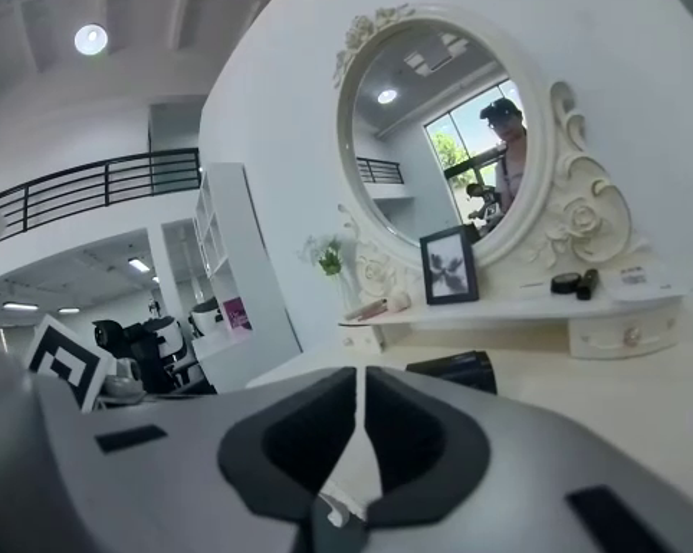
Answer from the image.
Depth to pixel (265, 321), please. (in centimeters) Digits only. 132.3
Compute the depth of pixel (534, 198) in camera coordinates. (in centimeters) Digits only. 27.8
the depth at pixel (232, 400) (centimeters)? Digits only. 7.0
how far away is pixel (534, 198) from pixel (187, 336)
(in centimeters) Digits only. 335.7
